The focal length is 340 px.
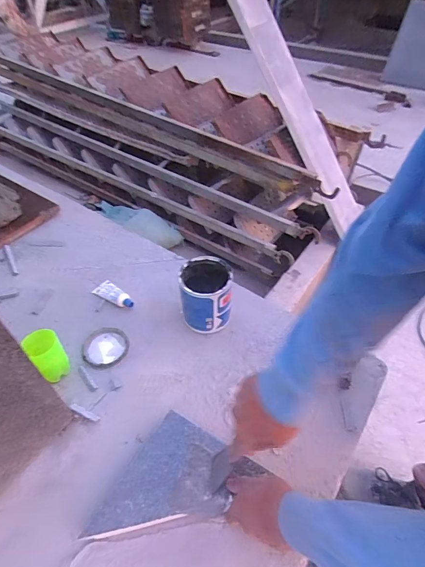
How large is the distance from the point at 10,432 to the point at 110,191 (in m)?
2.030

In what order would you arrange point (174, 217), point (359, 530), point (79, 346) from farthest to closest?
1. point (174, 217)
2. point (79, 346)
3. point (359, 530)

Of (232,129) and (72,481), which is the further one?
(232,129)

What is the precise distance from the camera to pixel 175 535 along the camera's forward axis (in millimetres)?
468

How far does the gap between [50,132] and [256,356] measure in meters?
2.564

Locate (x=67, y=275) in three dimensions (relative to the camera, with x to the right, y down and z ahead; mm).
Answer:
(-352, -19, 827)

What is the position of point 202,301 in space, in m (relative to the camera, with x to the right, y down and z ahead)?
(-0.019, 0.033, 0.624)

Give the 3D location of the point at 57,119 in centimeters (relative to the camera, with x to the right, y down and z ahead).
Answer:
(-108.8, -114.6, 241.5)

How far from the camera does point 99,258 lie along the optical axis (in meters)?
0.861

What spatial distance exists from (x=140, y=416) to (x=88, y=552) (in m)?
0.193

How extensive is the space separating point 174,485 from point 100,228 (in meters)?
0.684

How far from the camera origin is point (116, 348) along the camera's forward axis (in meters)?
0.673

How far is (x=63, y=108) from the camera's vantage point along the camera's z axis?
92.69 inches

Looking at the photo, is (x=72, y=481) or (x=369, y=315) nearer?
(x=369, y=315)

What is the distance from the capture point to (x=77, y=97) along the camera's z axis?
7.333 ft

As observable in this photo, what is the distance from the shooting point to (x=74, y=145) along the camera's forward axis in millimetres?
2414

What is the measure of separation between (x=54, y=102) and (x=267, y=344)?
2.527m

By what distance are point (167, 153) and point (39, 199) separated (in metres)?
0.979

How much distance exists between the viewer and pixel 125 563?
1.477ft

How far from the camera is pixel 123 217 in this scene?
204.2 cm

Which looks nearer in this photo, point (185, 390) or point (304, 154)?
point (185, 390)

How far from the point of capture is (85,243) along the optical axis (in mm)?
892

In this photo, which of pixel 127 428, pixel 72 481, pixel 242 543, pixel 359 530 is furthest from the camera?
pixel 127 428
